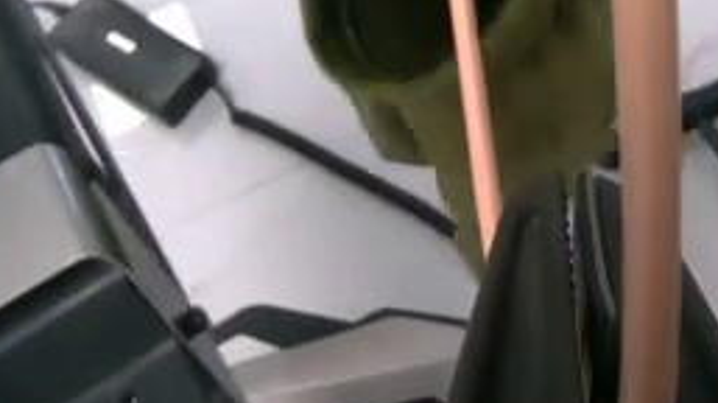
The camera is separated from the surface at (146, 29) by 120.3 cm.
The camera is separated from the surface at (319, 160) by 113.2 cm.
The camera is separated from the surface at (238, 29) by 122.2 cm.
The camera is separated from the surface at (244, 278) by 111.3 cm.
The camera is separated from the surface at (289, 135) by 115.1 cm.
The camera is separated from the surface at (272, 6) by 122.3 cm.
